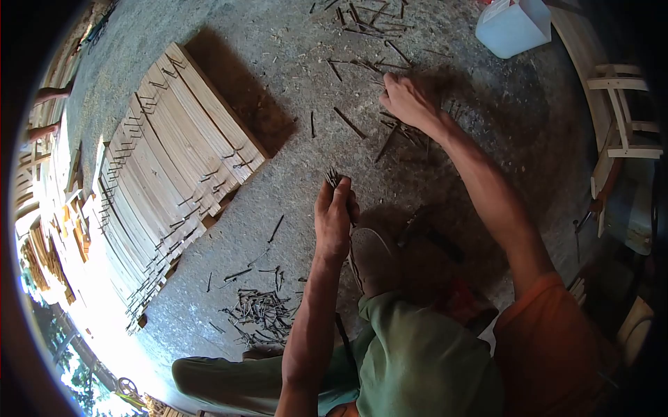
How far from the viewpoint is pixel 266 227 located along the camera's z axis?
1.501 ft

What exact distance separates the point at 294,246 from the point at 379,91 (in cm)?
38.1

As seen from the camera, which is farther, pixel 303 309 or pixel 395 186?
pixel 395 186

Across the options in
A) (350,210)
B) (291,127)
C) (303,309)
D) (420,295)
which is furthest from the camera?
(420,295)

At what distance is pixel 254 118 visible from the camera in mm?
388

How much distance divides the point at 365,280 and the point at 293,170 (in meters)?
0.27

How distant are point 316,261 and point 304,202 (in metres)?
0.17

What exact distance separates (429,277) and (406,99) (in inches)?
15.59

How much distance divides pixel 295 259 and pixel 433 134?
39.0 cm

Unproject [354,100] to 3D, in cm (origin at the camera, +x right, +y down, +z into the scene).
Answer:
(2.1, -21.6, 38.5)

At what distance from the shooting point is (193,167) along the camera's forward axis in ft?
1.20

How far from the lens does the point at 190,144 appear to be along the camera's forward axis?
35.2cm

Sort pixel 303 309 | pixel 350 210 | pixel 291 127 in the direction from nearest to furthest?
pixel 303 309, pixel 350 210, pixel 291 127

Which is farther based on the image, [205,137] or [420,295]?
[420,295]

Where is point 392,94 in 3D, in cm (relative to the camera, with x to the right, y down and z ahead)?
(8.3, -19.5, 32.0)

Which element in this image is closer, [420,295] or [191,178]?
[191,178]

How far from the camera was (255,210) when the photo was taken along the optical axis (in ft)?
1.46

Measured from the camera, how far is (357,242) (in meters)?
0.42

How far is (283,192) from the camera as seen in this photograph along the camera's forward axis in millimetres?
436

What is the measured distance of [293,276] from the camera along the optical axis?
0.49m

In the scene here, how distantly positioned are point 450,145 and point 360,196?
0.21m

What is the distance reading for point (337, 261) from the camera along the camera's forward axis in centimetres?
30.8

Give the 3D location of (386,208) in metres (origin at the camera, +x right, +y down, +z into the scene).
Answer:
(0.091, -0.002, 0.450)
